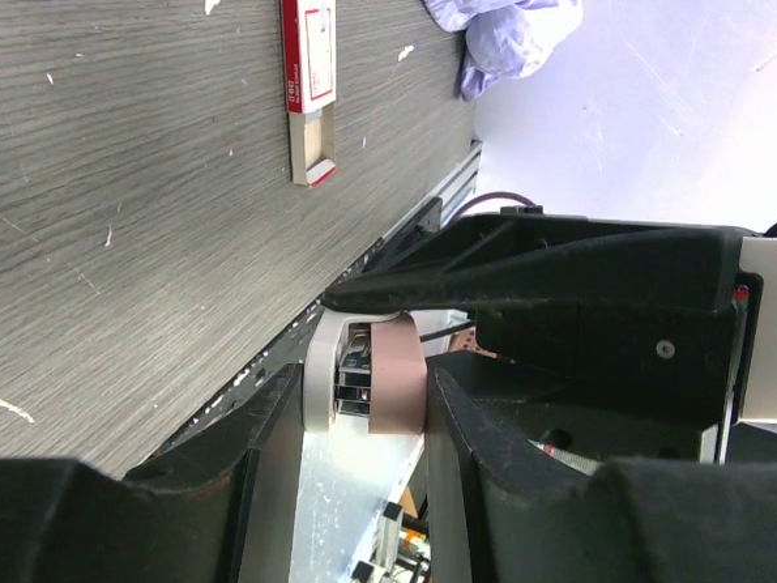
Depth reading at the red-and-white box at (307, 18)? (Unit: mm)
In this image, the depth of the red-and-white box at (307, 18) is roughly 254 millimetres.
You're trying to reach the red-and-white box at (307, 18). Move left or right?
In the photo, the red-and-white box at (307, 18) is found to the left of the gripper.
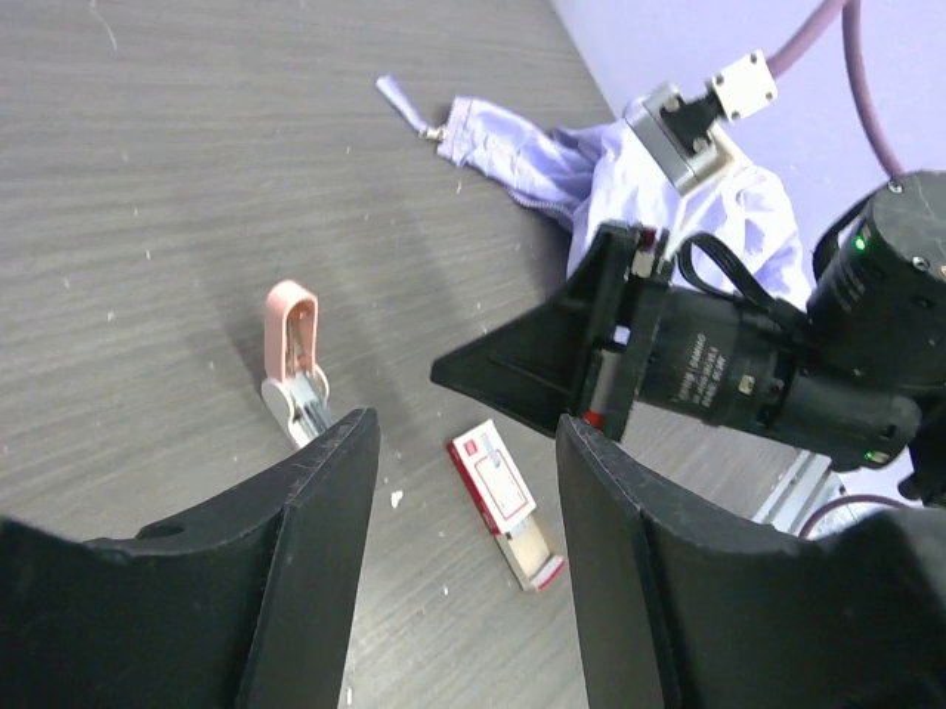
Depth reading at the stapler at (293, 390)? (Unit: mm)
In this image, the depth of the stapler at (293, 390) is roughly 316 millimetres.
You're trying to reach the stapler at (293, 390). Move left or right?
In the photo, the stapler at (293, 390) is found to the left of the gripper.
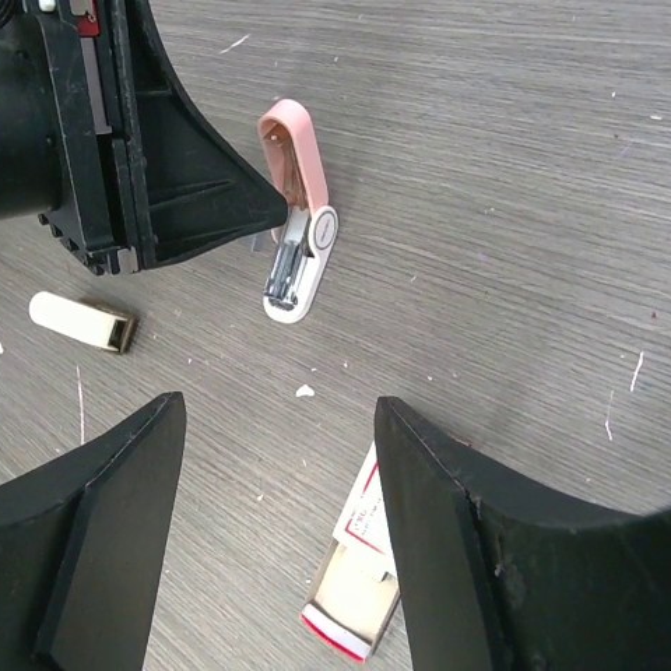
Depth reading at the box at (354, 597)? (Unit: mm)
In this image, the depth of the box at (354, 597) is roughly 262 millimetres.
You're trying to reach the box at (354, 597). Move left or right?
In the photo, the box at (354, 597) is found to the right of the gripper.
